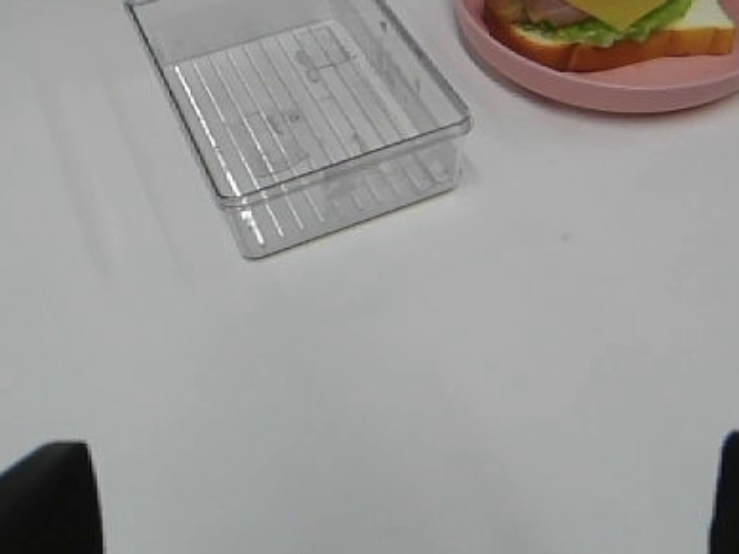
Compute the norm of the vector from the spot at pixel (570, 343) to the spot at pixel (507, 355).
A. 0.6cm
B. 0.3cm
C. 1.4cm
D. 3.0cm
D. 3.0cm
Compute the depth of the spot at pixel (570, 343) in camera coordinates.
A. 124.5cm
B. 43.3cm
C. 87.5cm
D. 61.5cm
B. 43.3cm
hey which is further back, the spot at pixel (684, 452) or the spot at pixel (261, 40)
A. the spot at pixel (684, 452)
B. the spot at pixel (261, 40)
B. the spot at pixel (261, 40)
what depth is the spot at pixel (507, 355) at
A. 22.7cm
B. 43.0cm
B. 43.0cm
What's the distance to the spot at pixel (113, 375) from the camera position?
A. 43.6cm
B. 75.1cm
A. 43.6cm
